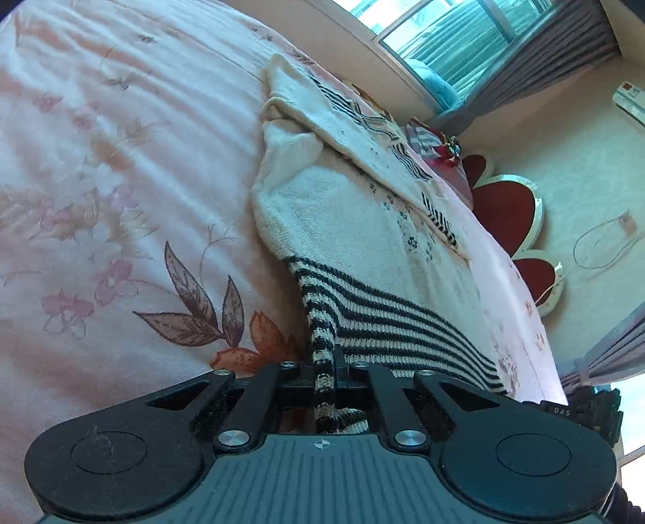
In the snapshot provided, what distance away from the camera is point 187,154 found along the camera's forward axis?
0.524ft

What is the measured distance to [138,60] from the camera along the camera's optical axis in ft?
0.518

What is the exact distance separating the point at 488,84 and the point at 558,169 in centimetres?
78.0

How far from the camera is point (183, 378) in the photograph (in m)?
0.103

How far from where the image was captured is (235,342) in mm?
130

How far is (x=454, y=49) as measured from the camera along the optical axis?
2.414 metres

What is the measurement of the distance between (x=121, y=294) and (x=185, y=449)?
0.074 meters

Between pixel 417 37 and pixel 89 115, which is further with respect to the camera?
pixel 417 37

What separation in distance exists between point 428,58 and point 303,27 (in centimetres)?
196.6

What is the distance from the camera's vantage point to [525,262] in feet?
4.773

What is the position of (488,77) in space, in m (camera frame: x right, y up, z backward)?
(1.180, 1.448, -1.552)

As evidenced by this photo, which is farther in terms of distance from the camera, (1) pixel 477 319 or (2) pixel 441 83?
(2) pixel 441 83

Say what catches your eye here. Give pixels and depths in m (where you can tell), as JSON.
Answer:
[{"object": "red headboard", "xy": [503, 210], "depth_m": 1.674}, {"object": "cream sweater", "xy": [346, 225], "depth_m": 0.239}, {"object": "pink floral bedspread", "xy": [120, 181], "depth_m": 0.118}, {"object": "window", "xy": [427, 44]}]

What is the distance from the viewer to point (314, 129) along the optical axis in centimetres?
27.4

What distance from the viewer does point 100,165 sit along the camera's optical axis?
112 mm

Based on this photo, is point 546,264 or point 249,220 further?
point 546,264

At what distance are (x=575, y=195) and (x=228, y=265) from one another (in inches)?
82.09

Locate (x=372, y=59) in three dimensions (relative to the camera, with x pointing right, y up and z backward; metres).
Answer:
(0.322, 1.462, -1.595)
